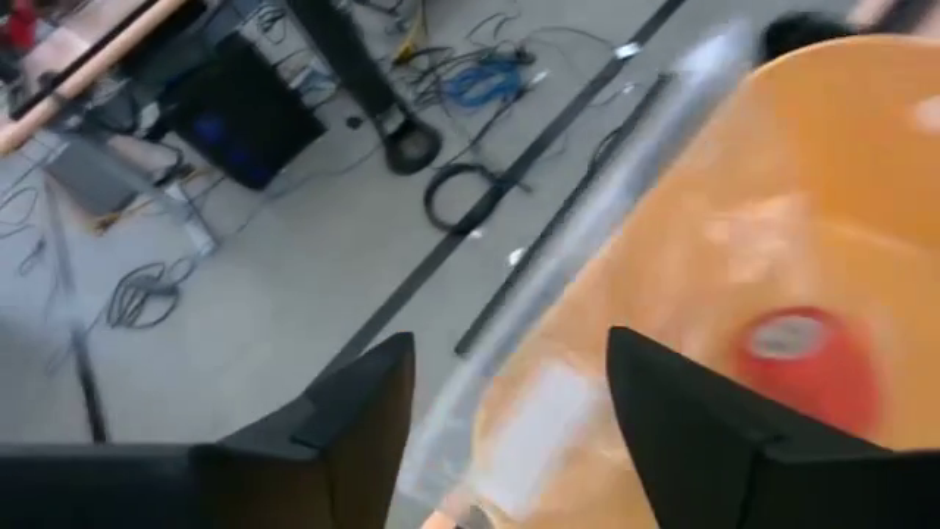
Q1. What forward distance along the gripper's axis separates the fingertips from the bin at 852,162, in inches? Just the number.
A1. 7.5

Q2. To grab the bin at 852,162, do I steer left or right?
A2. right

